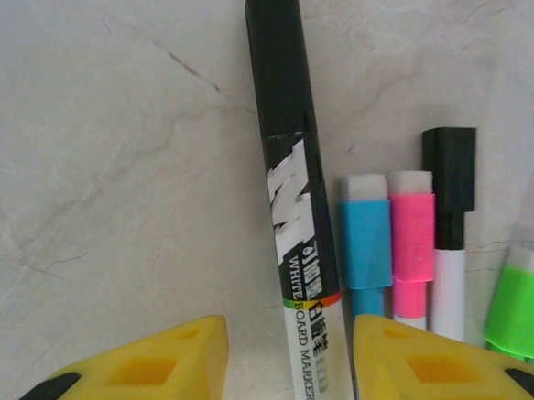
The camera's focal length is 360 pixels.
How much must you move, and which ways, to put your fingers on the thick black-and-white whiteboard marker at pixel column 291, row 207?
[A] right by 0 centimetres, then up by 3 centimetres, then forward by 1 centimetre [B] right by 0 centimetres, then down by 3 centimetres, then forward by 1 centimetre
A
